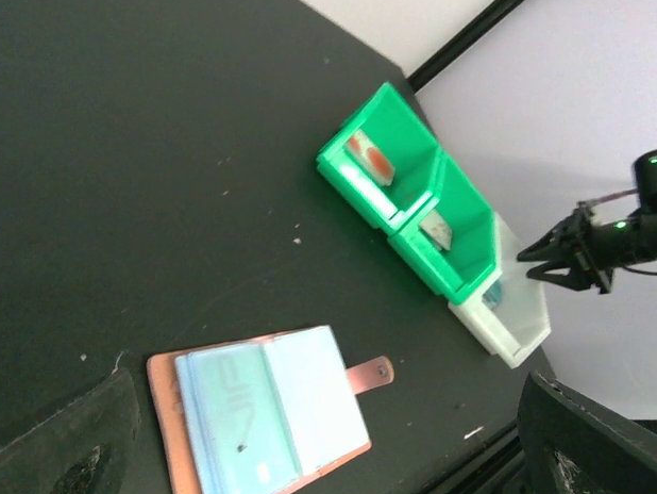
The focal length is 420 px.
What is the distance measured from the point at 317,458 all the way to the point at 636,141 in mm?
727

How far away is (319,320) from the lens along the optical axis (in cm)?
36.1

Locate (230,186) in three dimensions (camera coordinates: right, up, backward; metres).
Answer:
(-0.086, 0.052, -0.364)

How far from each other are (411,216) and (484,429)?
0.249 m

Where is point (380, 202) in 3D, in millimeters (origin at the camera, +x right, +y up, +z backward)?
(56, 48, -458)

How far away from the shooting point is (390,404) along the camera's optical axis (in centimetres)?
37.3

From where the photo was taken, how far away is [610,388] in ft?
2.241

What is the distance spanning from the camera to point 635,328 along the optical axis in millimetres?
667

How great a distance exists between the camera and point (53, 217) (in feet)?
0.809

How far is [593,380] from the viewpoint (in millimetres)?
699

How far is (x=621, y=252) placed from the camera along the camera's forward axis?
0.485m

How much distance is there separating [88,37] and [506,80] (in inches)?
30.02

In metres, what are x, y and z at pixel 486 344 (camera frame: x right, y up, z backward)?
(0.202, -0.124, -0.531)

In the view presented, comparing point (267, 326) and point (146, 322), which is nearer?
point (146, 322)

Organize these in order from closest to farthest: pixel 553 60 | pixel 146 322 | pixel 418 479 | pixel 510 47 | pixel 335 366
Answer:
pixel 146 322
pixel 335 366
pixel 418 479
pixel 553 60
pixel 510 47

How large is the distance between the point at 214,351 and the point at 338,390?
0.104 meters

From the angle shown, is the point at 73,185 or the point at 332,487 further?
the point at 332,487

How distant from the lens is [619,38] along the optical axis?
71.0cm

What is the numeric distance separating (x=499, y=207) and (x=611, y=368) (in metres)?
0.342

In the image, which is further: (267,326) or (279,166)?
(279,166)

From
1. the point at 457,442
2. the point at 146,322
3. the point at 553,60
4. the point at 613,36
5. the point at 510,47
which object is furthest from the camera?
the point at 510,47

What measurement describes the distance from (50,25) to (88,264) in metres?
0.201

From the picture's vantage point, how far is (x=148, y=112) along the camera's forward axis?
0.340 meters
